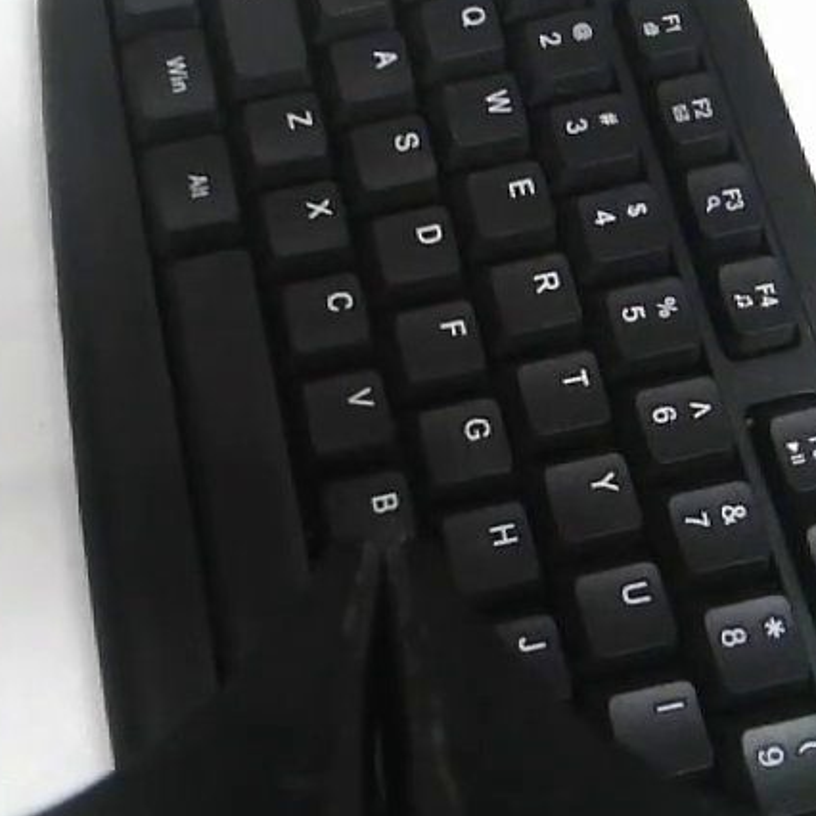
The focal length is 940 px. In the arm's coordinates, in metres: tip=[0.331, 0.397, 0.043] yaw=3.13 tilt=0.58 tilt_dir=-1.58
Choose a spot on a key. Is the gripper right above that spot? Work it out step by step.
Key: at (265, 58)
Where the gripper would land: (374, 647)
Error right in the picture ≈ -0.022 m
Error up in the picture ≈ 0.110 m
Picture right, in the arm's axes = (cos(yaw), sin(yaw)) = (cos(3.13), sin(3.13)) = (-1.000, 0.012)
Picture up, in the arm's axes = (-sin(yaw), cos(yaw)) = (-0.012, -1.000)
Move = error right × picture right + error up × picture up = -0.022 × (-1.000, 0.012) + 0.110 × (-0.012, -1.000) = (0.021, -0.110) m
Goal = tip + move = (0.331, 0.397) + (0.021, -0.110) = (0.352, 0.287) m
Length of the move = √(0.021² + (-0.110)²) = 0.112 m
Lined up (within 0.02 m)? 0.112 ≥ 0.02, so no
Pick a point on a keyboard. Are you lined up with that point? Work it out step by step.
Keyboard: at (453, 259)
Where the gripper would land: (374, 647)
Error right in the picture ≈ 0.013 m
Error up in the picture ≈ 0.068 m
Picture right, in the arm's axes = (cos(yaw), sin(yaw)) = (cos(3.13), sin(3.13)) = (-1.000, 0.012)
Picture up, in the arm's axes = (-sin(yaw), cos(yaw)) = (-0.012, -1.000)
Move = error right × picture right + error up × picture up = 0.013 × (-1.000, 0.012) + 0.068 × (-0.012, -1.000) = (-0.014, -0.068) m
Goal = tip + move = (0.331, 0.397) + (-0.014, -0.068) = (0.317, 0.329) m
Length of the move = √((-0.014)² + (-0.068)²) = 0.069 m
Lined up (within 0.02 m)? 0.069 ≥ 0.02, so no
